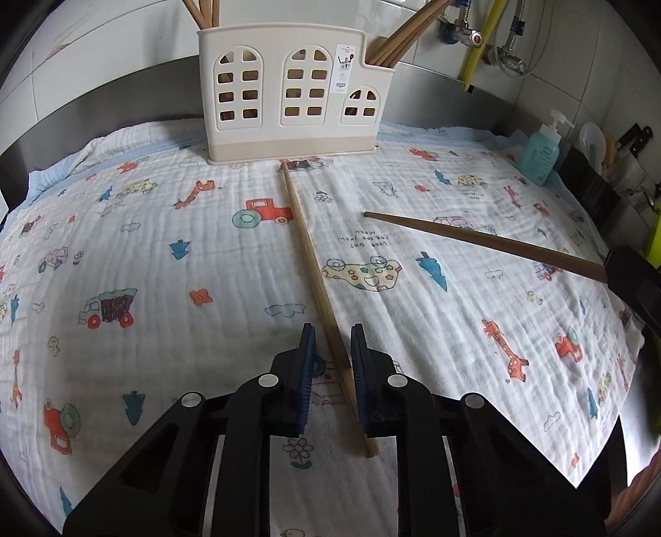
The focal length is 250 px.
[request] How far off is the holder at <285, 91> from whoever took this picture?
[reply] 18.6 cm
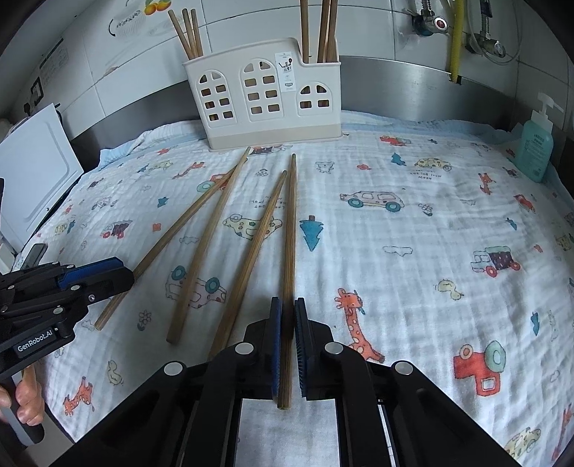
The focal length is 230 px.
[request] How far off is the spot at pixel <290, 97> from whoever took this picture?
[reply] 24.2 cm
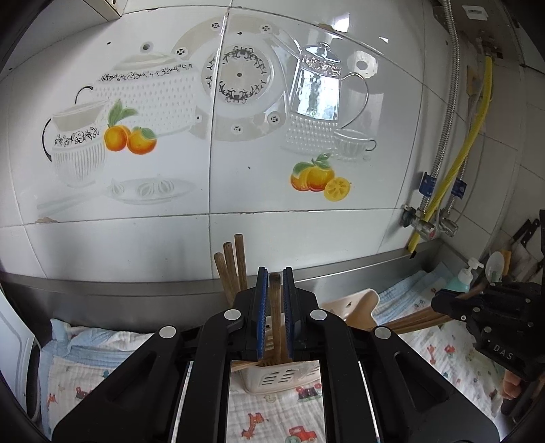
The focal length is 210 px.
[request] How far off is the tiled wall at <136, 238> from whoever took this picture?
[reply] 22.6 cm
